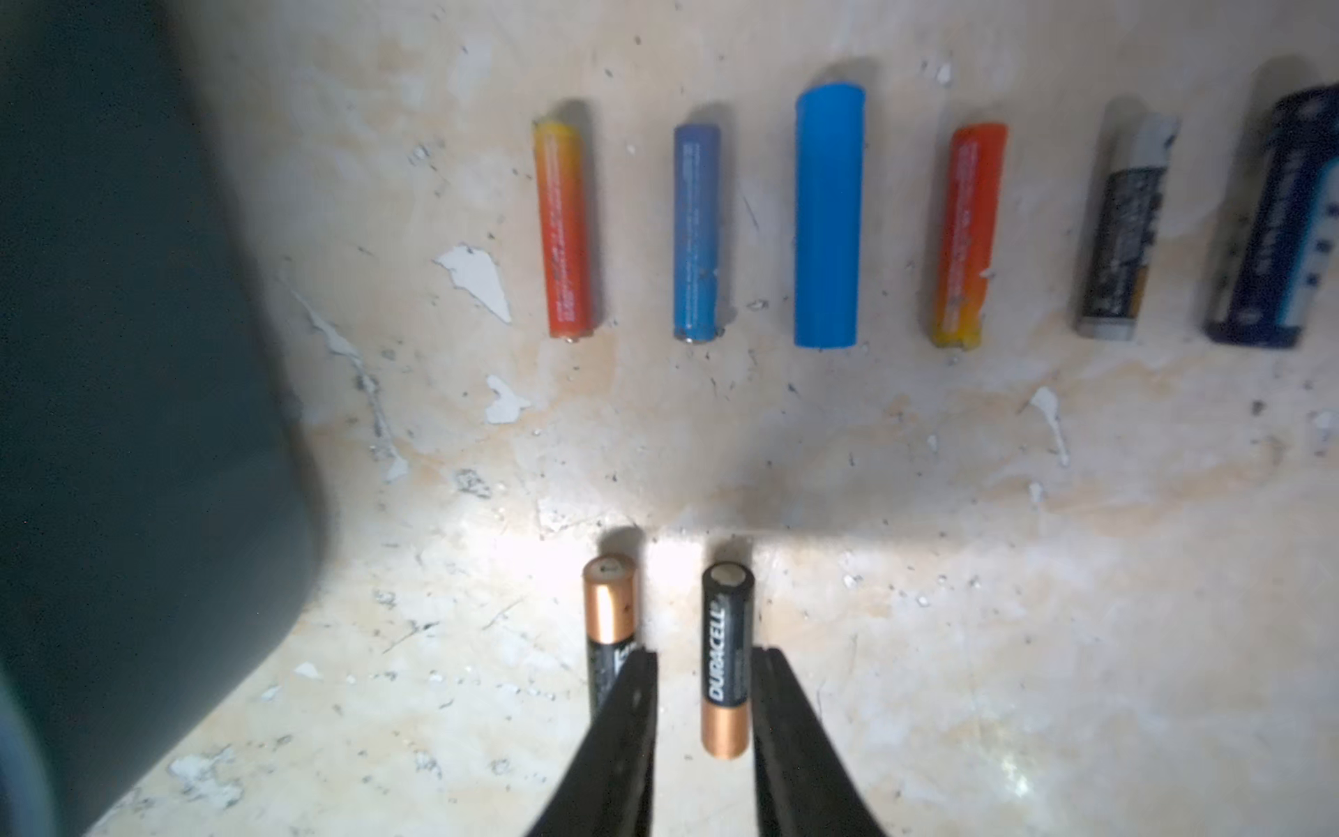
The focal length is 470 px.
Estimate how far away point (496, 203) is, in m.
0.110
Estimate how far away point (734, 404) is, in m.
0.118
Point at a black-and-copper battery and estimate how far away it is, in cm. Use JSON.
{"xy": [727, 579], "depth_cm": 11.9}
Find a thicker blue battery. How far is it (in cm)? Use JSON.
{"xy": [830, 109], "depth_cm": 9.2}
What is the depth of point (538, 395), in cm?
11.9
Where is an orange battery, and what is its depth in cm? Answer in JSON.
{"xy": [978, 141], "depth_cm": 9.6}
